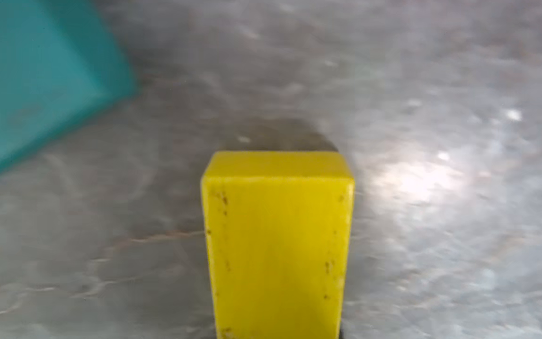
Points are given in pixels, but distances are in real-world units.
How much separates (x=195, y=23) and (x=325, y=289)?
0.183 ft

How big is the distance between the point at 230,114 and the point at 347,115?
0.97 inches

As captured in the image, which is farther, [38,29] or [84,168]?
[84,168]

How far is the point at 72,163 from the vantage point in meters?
0.072

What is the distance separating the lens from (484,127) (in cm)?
6.8

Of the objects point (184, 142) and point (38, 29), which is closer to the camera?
point (38, 29)

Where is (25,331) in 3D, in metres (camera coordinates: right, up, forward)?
(-0.071, -0.044, 0.092)

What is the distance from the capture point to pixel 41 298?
87 mm

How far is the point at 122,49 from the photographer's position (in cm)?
6.4

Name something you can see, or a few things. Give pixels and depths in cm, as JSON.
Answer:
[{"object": "lime-yellow block", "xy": [278, 267], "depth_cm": 6.4}]

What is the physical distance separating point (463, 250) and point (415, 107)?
3.9 centimetres

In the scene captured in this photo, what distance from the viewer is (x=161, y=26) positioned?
2.44 inches

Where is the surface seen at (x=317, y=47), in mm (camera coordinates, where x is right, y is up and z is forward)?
(9, 22, 63)

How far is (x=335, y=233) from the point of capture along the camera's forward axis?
61 mm

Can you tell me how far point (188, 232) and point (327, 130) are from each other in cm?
4.1

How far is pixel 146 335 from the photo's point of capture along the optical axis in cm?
9.2

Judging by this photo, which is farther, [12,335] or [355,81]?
[12,335]

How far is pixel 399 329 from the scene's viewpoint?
0.294 ft
